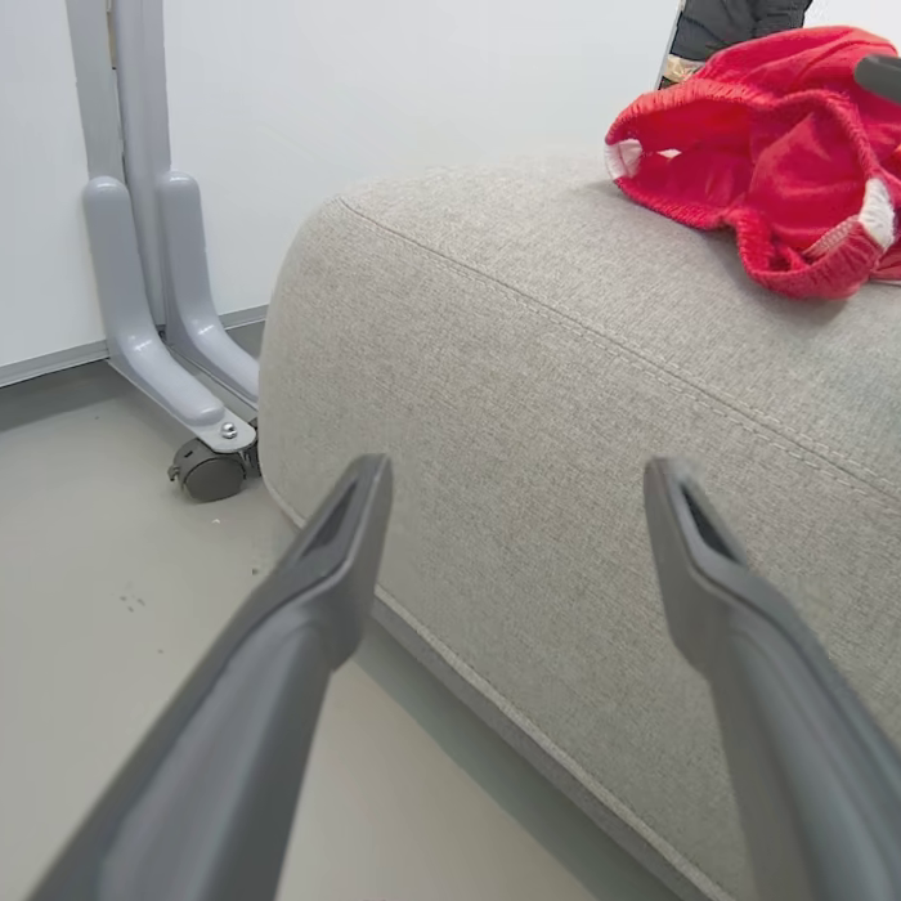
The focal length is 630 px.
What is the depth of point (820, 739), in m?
0.060
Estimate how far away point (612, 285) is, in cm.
29.3
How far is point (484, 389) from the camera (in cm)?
29.4
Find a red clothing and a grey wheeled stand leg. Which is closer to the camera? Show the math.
Red clothing: pixel (760, 149), depth ≈ 30.7 cm
Grey wheeled stand leg: pixel (216, 461), depth ≈ 56.2 cm
Compare the depths: 30.7 < 56.2
Closer to the camera: red clothing
